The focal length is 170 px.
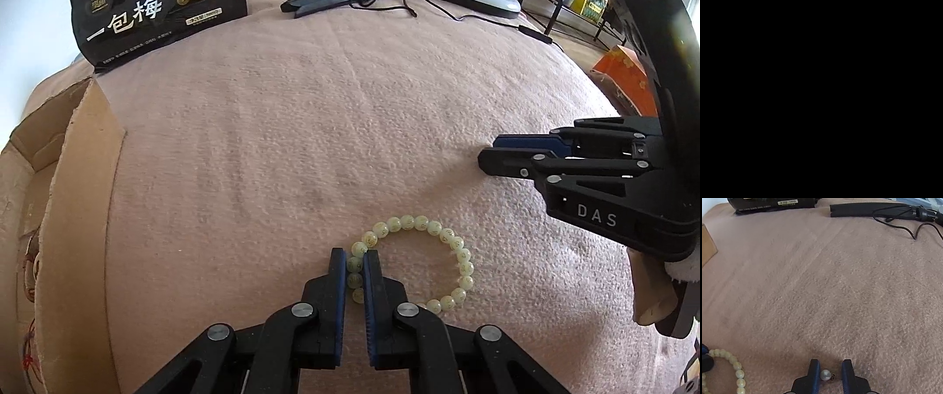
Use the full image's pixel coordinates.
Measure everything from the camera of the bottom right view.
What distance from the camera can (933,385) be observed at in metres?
0.095

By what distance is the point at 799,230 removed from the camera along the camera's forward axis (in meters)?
0.256

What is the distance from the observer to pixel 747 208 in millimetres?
349

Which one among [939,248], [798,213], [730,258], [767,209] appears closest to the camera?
[939,248]

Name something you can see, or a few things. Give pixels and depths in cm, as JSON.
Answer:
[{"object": "small pearl earring", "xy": [825, 375], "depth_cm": 10.9}]

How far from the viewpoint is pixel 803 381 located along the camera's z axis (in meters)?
0.087

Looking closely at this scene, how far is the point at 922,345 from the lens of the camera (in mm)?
118

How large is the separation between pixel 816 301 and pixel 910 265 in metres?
0.123

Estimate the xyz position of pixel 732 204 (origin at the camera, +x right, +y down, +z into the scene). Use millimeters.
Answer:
(-236, -250, 347)

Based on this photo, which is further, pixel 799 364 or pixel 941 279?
pixel 941 279

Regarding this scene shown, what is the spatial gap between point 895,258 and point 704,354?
0.771 ft

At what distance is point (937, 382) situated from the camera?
0.096m

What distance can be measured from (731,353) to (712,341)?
0.111 feet

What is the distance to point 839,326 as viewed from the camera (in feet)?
0.458

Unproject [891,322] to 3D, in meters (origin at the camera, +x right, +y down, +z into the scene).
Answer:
(0.060, 0.022, 0.136)

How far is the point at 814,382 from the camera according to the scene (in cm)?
8.5

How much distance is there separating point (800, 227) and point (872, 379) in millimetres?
245

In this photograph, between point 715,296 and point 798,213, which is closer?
point 715,296
